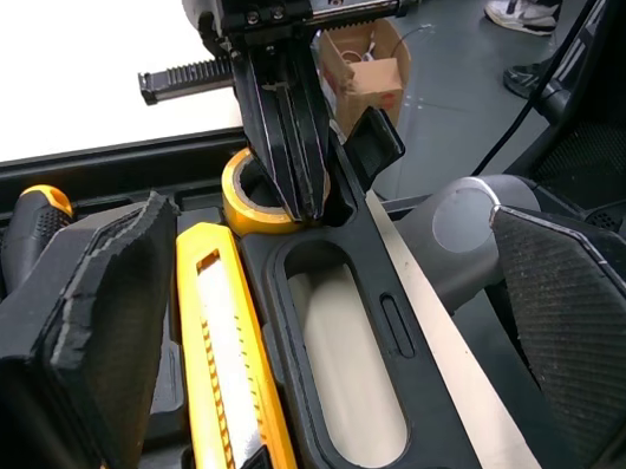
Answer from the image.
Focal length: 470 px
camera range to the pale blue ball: no pale blue ball in this image
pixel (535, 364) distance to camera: 8.2cm
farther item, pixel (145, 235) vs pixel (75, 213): pixel (75, 213)
